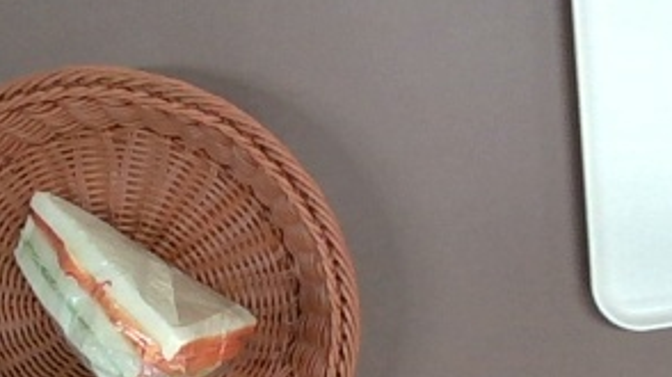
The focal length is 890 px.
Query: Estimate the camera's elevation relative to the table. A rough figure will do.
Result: It's 55 centimetres up.
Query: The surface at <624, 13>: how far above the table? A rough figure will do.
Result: Its height is 0 centimetres.
